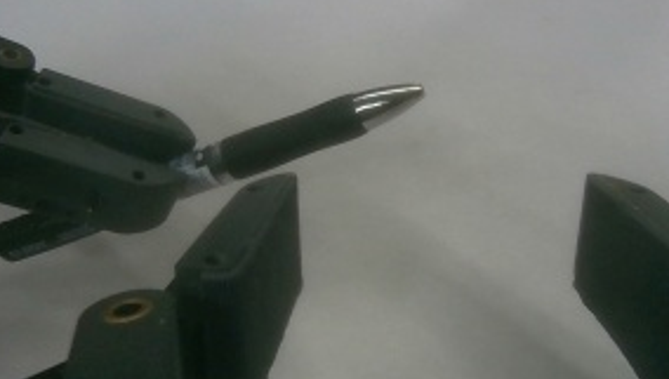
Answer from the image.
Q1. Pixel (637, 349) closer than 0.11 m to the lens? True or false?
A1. true

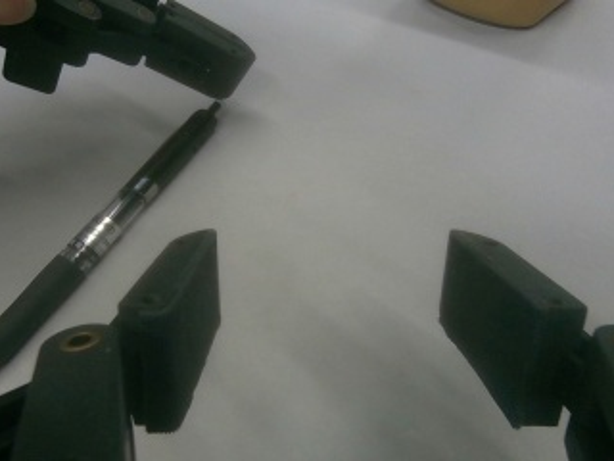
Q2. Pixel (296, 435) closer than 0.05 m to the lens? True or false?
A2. false

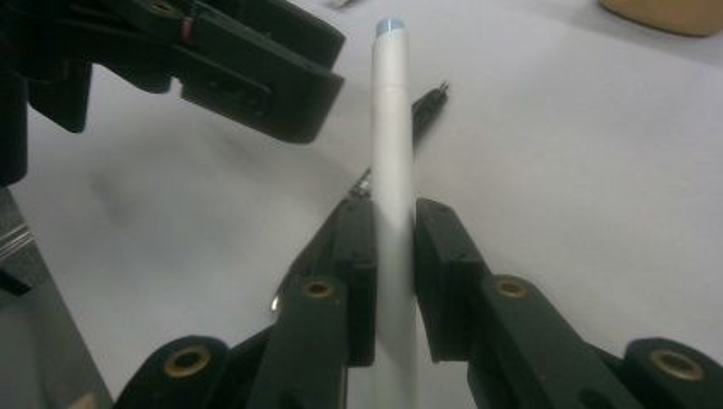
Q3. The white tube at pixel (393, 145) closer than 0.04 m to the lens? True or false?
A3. false

